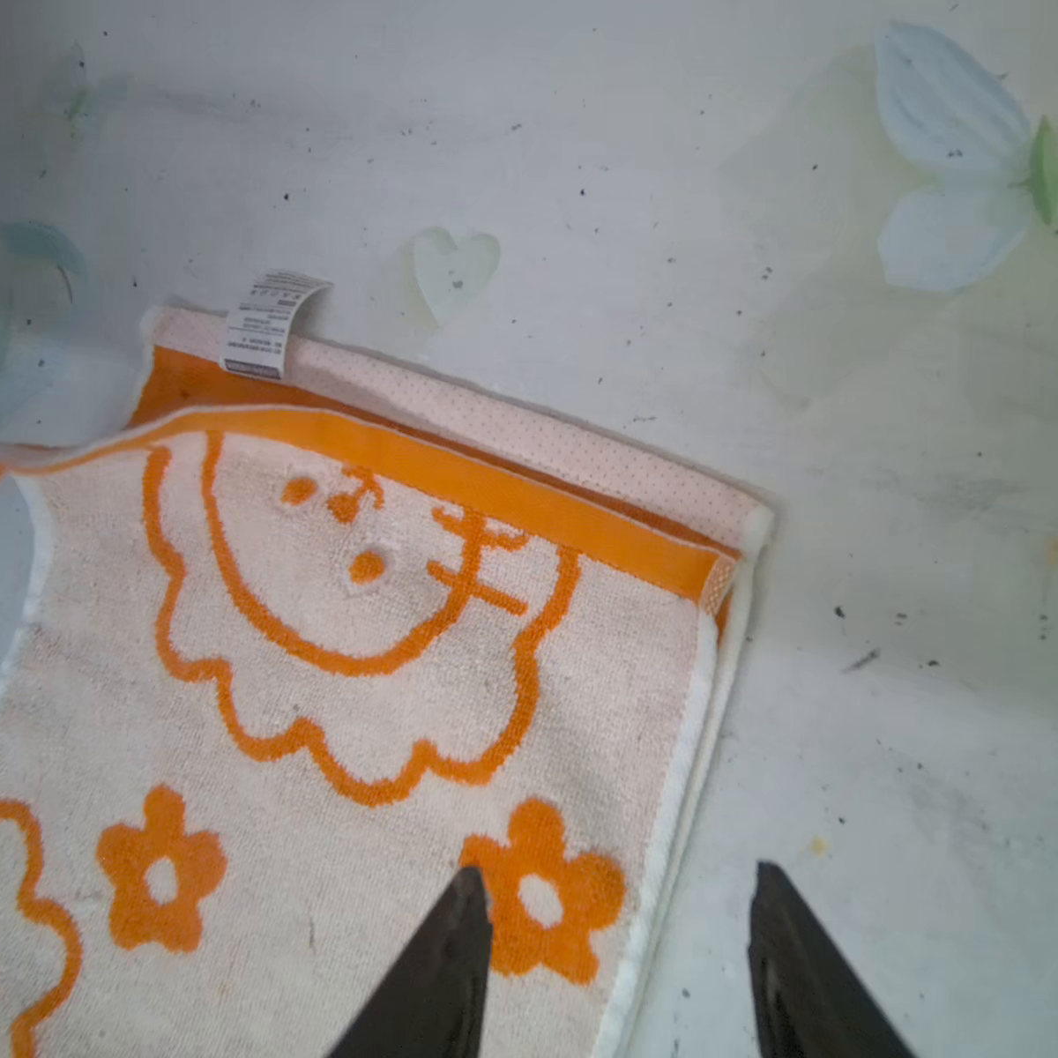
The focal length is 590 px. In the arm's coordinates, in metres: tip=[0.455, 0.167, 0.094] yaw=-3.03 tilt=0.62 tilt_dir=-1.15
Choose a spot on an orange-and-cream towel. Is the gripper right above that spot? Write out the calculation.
Orange-and-cream towel: pixel (373, 659)
Spot straight below the gripper: (672, 775)
Offset right in the image ≈ -0.099 m
Offset up in the image ≈ 0.031 m
Image right, in the arm's axes = (cos(yaw), sin(yaw)) = (cos(-3.03), sin(-3.03)) = (-0.994, -0.111)
Image up, in the arm's axes = (-sin(yaw), cos(yaw)) = (0.111, -0.994)
Move = offset right * image right + offset up * image up = -0.099 * (-0.994, -0.111) + 0.031 * (0.111, -0.994) = (0.102, -0.020) m
Target = tip + move = (0.455, 0.167) + (0.102, -0.020) = (0.557, 0.147) m
Length of the move = sqrt(0.102^2 + (-0.020)^2) = 0.104 m
Lined up (within 0.02 m)? 0.104 >= 0.02, so no
